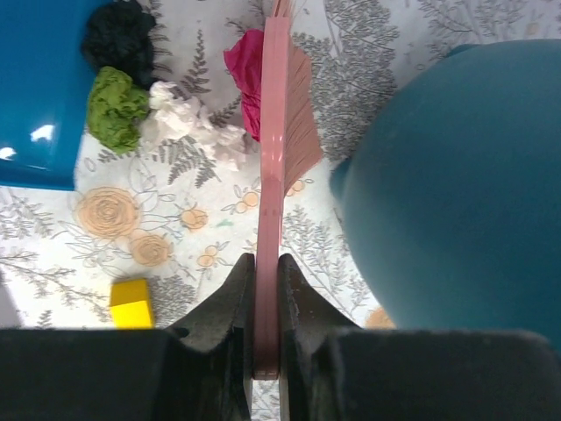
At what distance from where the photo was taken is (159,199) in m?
0.26

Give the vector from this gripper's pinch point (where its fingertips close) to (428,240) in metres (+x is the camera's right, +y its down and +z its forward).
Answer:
(0.074, -0.006, 0.029)

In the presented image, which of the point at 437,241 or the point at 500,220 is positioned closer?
the point at 500,220

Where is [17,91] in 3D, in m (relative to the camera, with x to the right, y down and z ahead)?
(-0.144, -0.065, 0.201)

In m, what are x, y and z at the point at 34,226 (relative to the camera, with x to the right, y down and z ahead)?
(-0.159, 0.011, 0.238)

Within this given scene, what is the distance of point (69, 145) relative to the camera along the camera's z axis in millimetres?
222

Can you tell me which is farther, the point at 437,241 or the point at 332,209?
the point at 332,209

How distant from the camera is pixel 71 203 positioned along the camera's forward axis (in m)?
0.24

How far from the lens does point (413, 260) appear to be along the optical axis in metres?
0.19

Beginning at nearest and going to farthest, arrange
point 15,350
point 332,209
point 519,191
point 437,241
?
point 15,350
point 519,191
point 437,241
point 332,209

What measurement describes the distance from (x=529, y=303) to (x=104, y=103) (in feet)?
0.69

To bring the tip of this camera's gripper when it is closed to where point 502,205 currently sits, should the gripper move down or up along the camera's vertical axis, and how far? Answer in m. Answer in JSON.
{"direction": "up", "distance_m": 0.022}

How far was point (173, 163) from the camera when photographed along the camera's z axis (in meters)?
0.25

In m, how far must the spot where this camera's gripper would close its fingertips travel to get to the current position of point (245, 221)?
0.14

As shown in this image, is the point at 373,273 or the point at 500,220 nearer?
the point at 500,220

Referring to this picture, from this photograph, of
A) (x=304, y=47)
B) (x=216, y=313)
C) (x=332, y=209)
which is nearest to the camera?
(x=216, y=313)

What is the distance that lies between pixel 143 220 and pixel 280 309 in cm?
19.0

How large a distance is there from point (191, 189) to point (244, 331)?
0.20 m

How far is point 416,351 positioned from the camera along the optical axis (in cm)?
3.3

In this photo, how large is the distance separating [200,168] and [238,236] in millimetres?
64

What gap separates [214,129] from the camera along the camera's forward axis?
23.1 cm

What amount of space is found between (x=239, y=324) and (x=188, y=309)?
247 mm

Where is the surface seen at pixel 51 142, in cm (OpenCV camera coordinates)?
(-13.6, -4.0, 21.9)

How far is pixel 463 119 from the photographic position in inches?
7.12

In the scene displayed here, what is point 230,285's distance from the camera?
0.11m

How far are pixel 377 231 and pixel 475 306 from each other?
0.232 ft

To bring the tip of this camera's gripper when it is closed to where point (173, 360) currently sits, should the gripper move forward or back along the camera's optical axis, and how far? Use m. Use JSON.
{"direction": "back", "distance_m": 0.116}
